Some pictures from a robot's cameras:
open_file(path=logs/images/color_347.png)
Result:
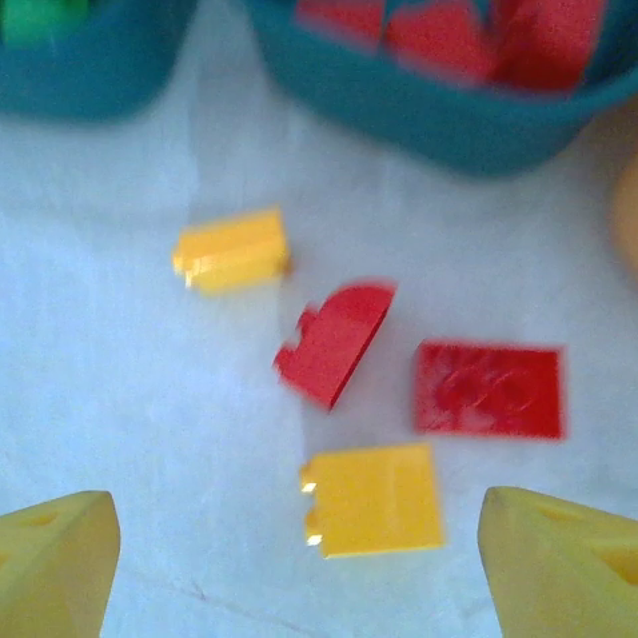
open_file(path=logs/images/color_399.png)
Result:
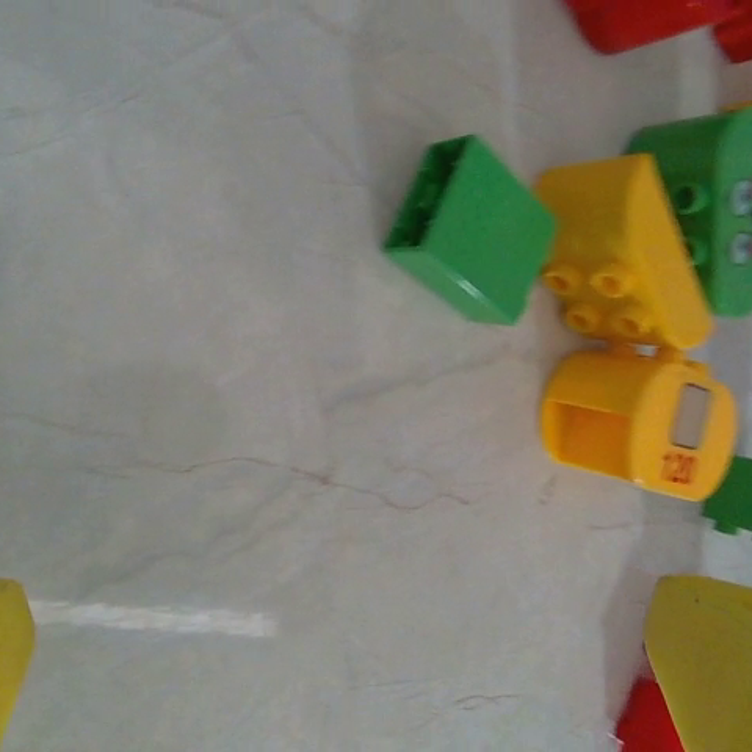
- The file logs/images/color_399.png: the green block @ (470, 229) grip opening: 41 millimeters.
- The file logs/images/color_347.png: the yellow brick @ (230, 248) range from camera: 188 millimeters.
